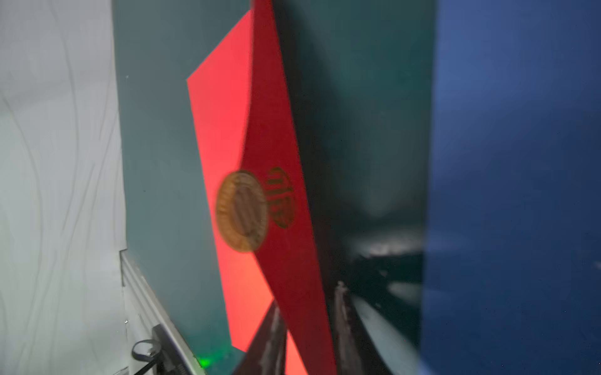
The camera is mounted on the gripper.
How much should the hand move in the plane perpendicular to the gripper's axis to point right at the gold emblem at x=280, y=197? Use cm.
1.0 cm left, 4.6 cm up
How far should I advance the hand so its fingertips are level with the gold emblem at x=280, y=197? Use cm.
roughly 1.1 cm
